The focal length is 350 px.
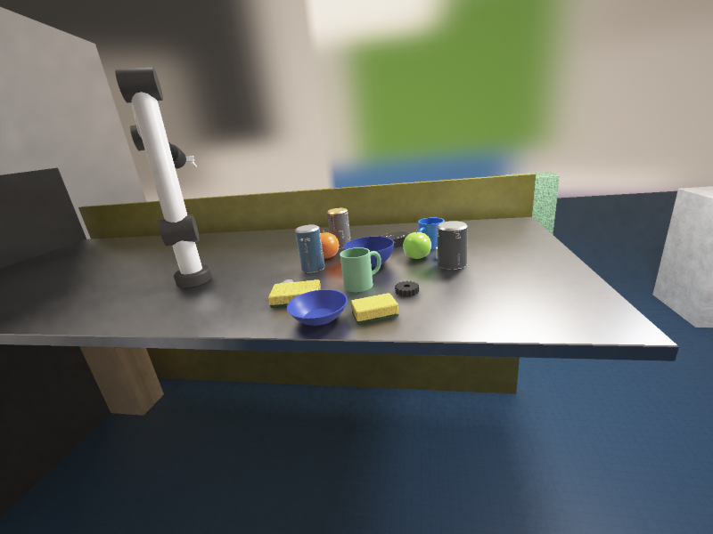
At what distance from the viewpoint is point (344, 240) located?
1.113 metres

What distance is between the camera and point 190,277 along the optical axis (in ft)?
3.061

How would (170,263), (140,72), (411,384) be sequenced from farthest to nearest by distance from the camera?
(411,384), (170,263), (140,72)

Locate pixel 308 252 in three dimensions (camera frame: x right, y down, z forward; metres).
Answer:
(-0.127, -0.039, 0.930)

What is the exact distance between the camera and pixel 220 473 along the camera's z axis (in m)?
1.373

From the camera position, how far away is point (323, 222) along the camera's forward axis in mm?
1446

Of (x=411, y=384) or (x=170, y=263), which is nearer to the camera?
(x=170, y=263)

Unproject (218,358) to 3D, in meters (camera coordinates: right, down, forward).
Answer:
(-0.728, 0.483, 1.841)

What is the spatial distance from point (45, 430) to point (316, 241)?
1.499 meters

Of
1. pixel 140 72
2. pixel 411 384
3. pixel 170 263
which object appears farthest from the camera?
pixel 411 384

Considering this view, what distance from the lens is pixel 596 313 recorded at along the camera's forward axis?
63.7 centimetres

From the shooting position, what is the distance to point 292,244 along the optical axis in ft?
4.030

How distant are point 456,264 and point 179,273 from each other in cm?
74.3

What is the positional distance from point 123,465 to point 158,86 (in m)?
1.488

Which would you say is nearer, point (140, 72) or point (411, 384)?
point (140, 72)

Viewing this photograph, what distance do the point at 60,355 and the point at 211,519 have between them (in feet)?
3.205

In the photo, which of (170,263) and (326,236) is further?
(170,263)

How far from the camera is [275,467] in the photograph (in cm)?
137.1

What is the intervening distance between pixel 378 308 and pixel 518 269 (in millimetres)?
397

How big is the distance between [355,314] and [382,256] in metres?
0.263

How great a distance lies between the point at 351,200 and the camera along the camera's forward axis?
54.68 inches

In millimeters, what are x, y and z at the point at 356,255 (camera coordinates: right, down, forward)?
(1, -27, 857)

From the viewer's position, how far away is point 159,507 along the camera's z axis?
4.152ft
